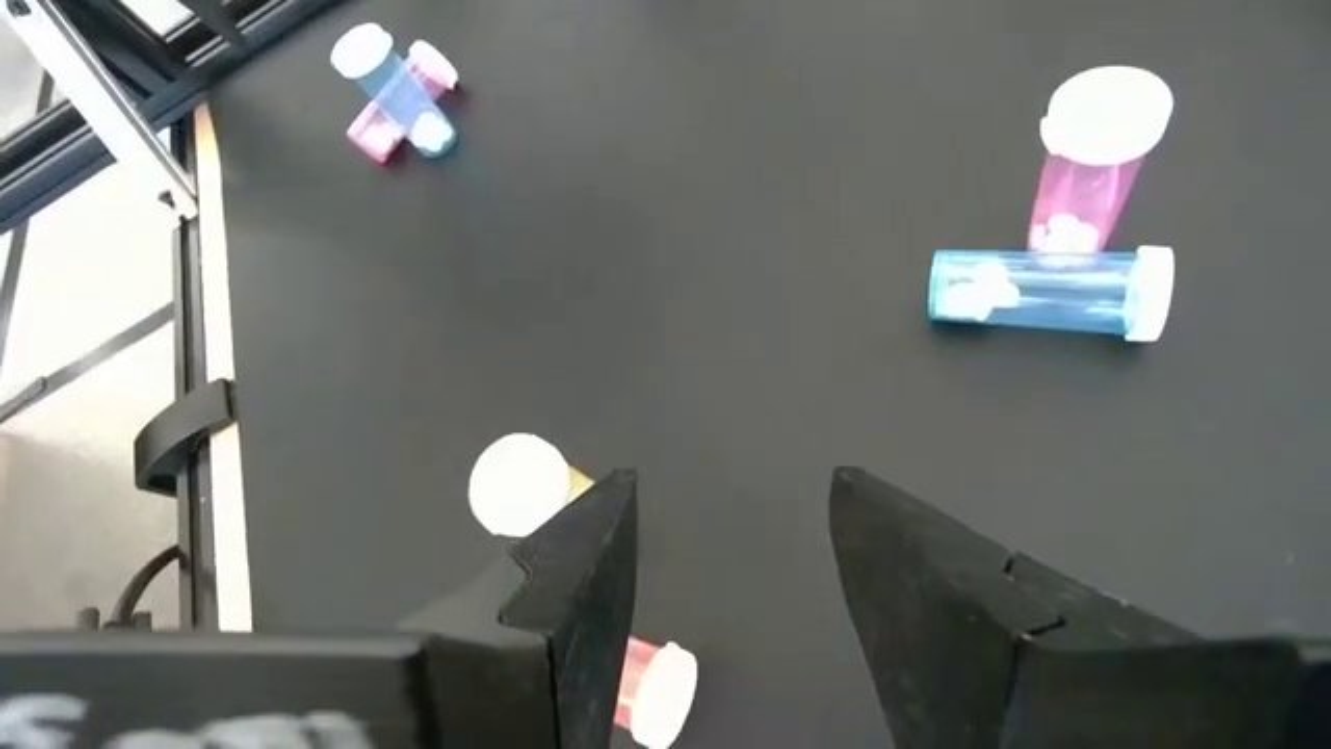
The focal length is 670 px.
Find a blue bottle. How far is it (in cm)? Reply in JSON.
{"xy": [1051, 292], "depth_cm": 19.7}
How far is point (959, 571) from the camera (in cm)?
6.9
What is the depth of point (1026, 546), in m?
0.19
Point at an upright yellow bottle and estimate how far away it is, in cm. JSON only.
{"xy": [516, 483], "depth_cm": 17.7}
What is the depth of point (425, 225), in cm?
32.4
